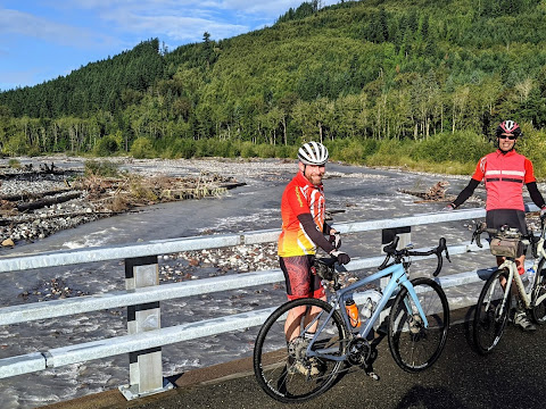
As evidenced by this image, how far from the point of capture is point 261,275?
14.5 feet

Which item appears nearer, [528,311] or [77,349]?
[77,349]

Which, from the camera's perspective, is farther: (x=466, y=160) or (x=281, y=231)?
(x=466, y=160)

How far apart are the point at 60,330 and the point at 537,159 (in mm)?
40061

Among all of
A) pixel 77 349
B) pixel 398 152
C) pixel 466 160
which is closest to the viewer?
pixel 77 349

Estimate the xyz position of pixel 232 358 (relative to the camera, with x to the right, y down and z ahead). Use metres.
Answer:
(-0.61, 2.33, 8.04)

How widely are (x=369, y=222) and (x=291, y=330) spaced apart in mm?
1389

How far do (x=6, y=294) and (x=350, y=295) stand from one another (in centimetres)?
1017

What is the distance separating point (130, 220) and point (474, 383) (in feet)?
64.7

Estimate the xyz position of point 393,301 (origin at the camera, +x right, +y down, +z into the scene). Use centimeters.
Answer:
(107, 87, 470)

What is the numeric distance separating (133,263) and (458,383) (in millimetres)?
2814

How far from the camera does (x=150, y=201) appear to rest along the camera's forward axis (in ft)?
92.2

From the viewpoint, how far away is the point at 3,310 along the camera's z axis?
347cm

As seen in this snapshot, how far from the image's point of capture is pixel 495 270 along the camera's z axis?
5.16 meters

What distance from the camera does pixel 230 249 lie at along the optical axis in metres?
16.0

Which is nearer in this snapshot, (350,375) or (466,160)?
(350,375)

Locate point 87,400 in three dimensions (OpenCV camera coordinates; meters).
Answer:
(-1.37, 1.45, 3.94)

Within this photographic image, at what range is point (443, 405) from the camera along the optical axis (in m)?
4.00

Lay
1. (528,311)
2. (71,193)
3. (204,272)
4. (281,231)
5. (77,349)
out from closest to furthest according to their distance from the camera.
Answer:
(77,349)
(281,231)
(528,311)
(204,272)
(71,193)

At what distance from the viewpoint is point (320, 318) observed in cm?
407

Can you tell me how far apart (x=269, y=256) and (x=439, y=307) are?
33.4 feet

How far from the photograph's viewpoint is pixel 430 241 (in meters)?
16.8

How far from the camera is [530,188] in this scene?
5.72 m
